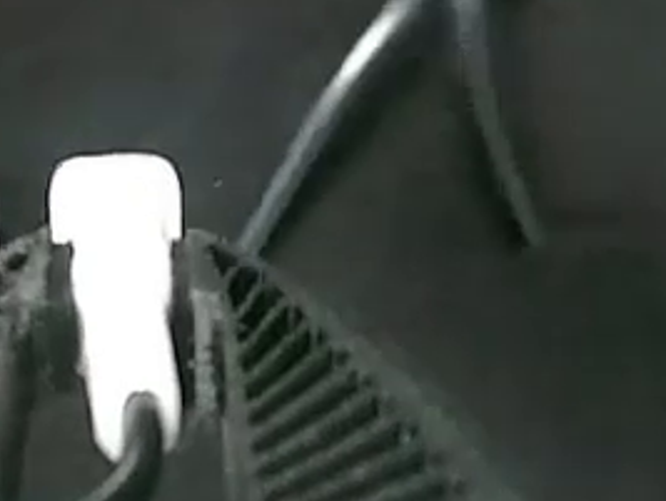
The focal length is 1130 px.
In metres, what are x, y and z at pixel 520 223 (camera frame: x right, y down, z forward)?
(0.031, -0.005, 0.197)

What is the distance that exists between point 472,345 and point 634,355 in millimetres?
26

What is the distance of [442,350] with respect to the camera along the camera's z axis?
200 millimetres

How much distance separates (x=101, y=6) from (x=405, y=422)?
0.111 metres

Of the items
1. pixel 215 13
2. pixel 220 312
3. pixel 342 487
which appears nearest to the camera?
pixel 342 487

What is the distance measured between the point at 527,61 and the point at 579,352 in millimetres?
50

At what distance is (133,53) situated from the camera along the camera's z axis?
18.9 centimetres

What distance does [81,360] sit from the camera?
0.415 feet

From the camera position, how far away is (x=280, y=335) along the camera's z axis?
0.116 m

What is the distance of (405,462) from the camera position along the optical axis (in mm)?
99

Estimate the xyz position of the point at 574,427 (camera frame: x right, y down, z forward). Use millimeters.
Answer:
(40, 29, 203)

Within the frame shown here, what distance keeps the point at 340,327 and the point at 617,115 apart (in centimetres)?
9.9

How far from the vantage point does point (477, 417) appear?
0.662 ft

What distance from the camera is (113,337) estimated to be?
125 millimetres

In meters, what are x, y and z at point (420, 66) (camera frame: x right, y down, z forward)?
(0.015, -0.031, 0.193)

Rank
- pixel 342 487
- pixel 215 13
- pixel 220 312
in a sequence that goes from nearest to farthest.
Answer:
pixel 342 487, pixel 220 312, pixel 215 13

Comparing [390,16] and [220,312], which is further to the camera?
[390,16]

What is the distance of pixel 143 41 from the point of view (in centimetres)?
18.9

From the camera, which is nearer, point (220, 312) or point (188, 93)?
point (220, 312)

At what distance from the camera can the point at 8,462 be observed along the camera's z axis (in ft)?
0.326
